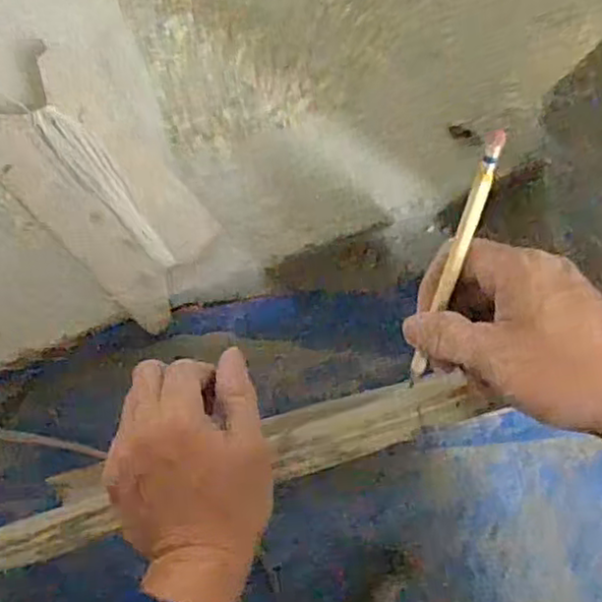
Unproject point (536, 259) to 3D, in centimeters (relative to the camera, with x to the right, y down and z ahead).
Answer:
(11.0, -1.9, 33.5)

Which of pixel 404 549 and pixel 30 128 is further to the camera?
pixel 404 549

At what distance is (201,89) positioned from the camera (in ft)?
1.67

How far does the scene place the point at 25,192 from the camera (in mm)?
495

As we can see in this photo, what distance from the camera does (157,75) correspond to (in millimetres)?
511

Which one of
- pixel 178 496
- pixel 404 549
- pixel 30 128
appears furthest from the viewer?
pixel 404 549

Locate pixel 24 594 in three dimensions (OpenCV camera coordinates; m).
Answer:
(-0.166, 0.176, 0.378)

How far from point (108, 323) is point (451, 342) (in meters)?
0.27

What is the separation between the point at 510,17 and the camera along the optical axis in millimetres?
504

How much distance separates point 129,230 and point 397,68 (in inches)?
8.83

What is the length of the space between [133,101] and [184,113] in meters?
0.04

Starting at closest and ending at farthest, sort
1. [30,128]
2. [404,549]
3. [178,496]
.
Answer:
[178,496], [30,128], [404,549]

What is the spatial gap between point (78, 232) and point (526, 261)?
1.031 ft

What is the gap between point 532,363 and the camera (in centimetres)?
32.0

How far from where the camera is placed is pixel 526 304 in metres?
0.33

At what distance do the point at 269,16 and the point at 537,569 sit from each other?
0.47 metres

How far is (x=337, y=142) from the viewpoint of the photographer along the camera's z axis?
51.4 centimetres

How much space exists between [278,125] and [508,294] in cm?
24.5

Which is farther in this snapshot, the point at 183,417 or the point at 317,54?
the point at 317,54

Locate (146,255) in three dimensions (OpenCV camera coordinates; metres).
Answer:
(-0.113, -0.033, 0.482)

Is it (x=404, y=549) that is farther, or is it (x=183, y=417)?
(x=404, y=549)

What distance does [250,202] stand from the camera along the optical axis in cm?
51.3

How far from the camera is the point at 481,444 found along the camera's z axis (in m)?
0.54
